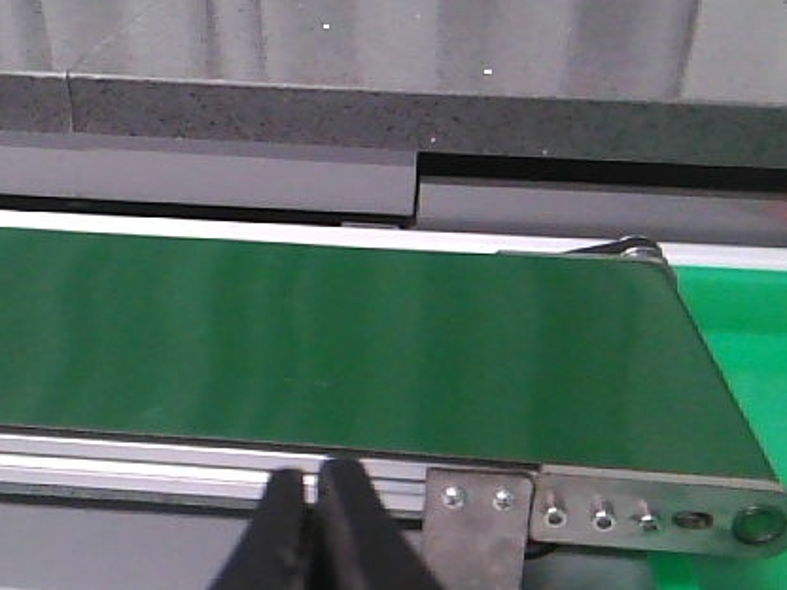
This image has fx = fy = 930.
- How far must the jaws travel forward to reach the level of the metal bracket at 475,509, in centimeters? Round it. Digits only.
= 16
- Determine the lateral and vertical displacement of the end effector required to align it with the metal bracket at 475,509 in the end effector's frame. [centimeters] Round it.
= right by 5, then down by 10
